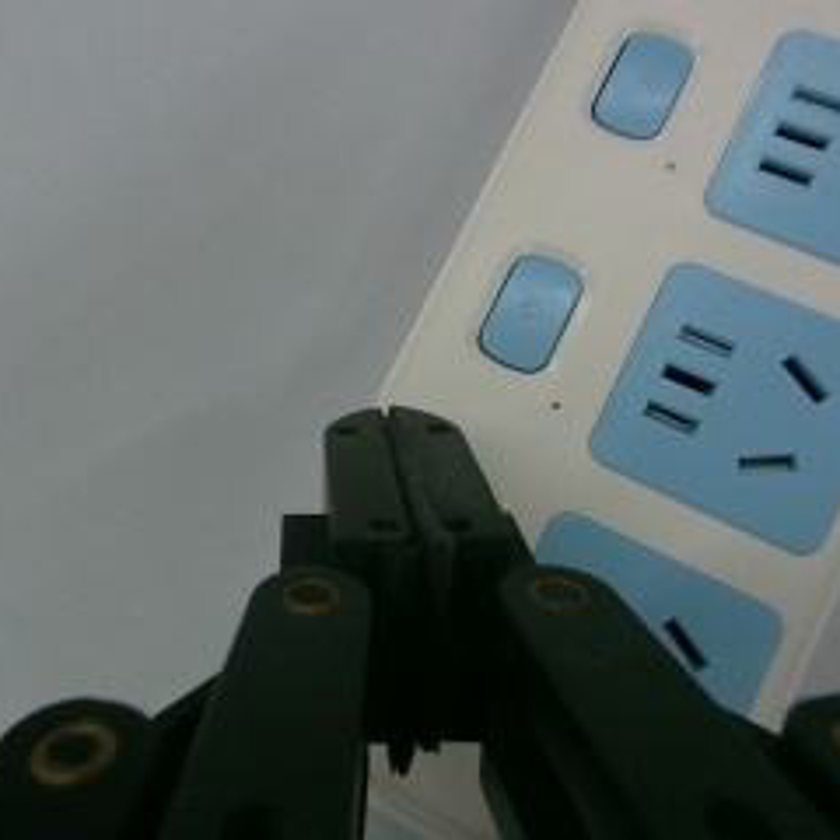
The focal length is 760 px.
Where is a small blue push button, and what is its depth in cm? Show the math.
Position in the image: (530, 313)
Edges: (502, 365), (558, 260)
Apparent span = √((558 - 502)² + (365 - 260)²) = 119 px
True span ≈ 1.9 cm
Distance from the camera = focal length × true span / apparent span = 760 × 1.9 / 119 = 12.1 cm
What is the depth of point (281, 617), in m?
0.069
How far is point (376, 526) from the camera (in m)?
0.080
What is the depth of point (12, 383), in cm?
16.6
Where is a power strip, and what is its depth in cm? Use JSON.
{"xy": [705, 330], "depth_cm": 11.4}
